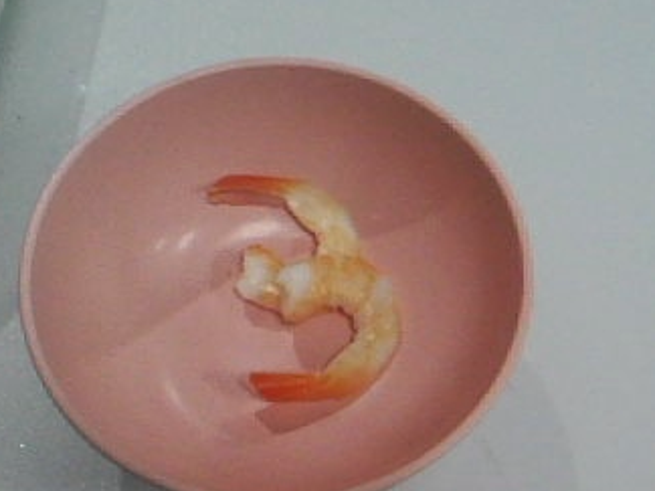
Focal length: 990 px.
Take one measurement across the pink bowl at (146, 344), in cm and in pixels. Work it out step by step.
Physical size: about 13.5 cm
Opposite edges: (21, 285), (530, 285)
Apparent size = 530 - 21 = 509 px
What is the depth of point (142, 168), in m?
0.30
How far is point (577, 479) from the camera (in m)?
0.31
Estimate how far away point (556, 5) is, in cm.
39.2
